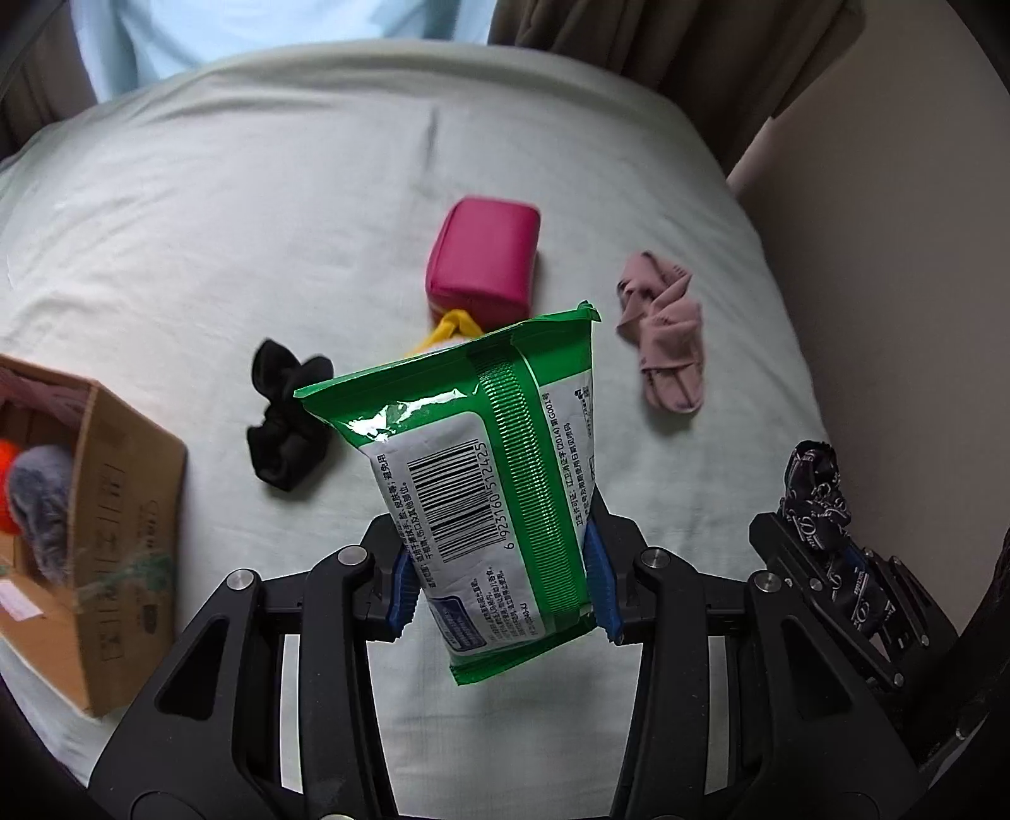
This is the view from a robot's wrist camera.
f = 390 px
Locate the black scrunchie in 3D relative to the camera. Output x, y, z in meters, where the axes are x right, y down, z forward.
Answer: (-0.113, 0.012, 0.179)
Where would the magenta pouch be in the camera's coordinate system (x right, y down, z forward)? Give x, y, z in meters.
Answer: (-0.013, -0.082, 0.233)
